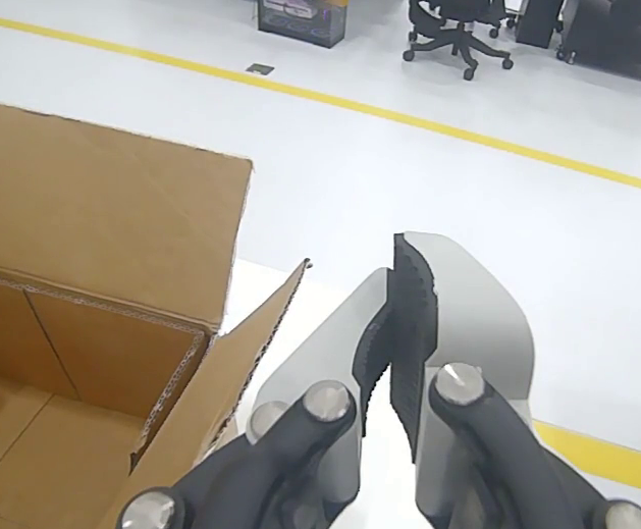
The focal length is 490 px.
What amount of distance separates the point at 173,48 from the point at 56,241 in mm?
2576

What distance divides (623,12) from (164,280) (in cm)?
335.1

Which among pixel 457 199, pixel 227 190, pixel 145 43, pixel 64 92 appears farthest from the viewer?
pixel 145 43

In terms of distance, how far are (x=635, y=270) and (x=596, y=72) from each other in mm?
1982

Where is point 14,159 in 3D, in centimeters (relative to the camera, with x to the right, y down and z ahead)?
(-22.0, -7.6, 38.6)

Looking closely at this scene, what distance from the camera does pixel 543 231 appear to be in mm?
1722

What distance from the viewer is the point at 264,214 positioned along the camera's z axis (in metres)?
1.72

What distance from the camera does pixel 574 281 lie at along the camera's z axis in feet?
5.03

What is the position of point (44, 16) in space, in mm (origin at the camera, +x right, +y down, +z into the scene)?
(-1480, -1332, 2827)

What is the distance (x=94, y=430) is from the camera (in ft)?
1.57

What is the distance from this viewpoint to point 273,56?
2.67 metres

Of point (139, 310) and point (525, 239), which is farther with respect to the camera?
point (525, 239)

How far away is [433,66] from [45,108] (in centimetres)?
191.0

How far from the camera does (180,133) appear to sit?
6.759ft

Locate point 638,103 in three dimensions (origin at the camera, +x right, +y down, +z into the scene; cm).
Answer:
(187.9, -98.0, 263.9)

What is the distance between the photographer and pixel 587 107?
2.54 metres

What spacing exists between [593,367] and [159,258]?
4.254ft

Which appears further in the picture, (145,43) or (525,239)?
(145,43)

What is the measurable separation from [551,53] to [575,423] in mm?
2836

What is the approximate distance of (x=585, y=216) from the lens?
1800 mm

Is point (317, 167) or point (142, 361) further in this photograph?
point (317, 167)

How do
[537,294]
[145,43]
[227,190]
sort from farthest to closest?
1. [145,43]
2. [537,294]
3. [227,190]

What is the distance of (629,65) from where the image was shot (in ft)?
10.00
